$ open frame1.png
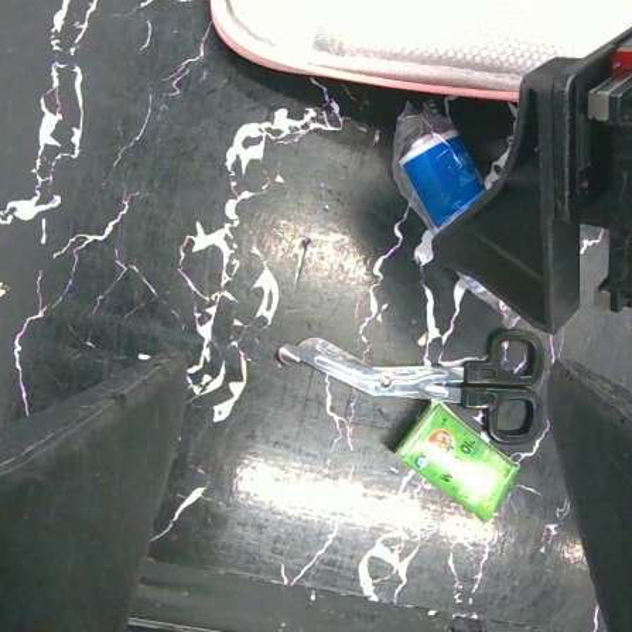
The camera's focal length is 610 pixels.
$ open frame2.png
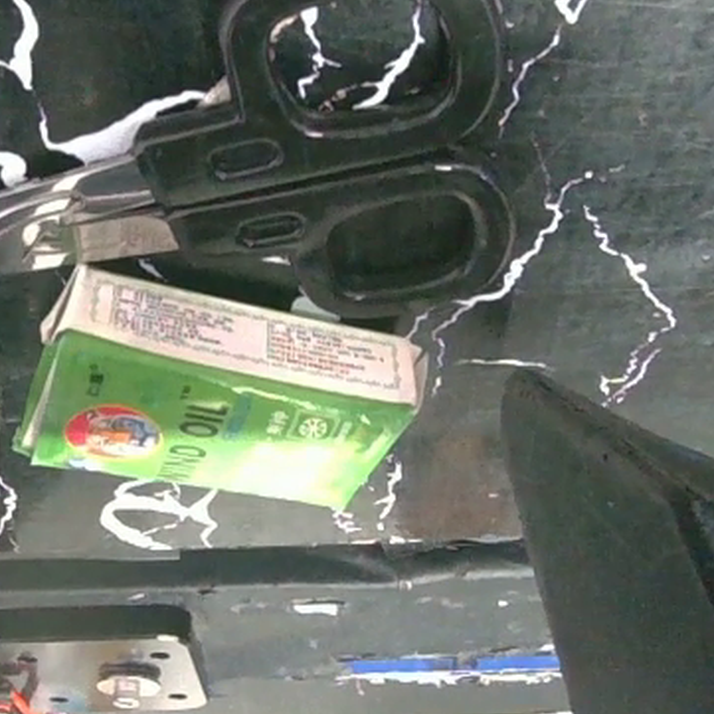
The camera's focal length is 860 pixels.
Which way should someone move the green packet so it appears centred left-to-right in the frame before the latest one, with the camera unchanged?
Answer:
left
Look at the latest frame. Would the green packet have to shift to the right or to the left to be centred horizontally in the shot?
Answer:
right
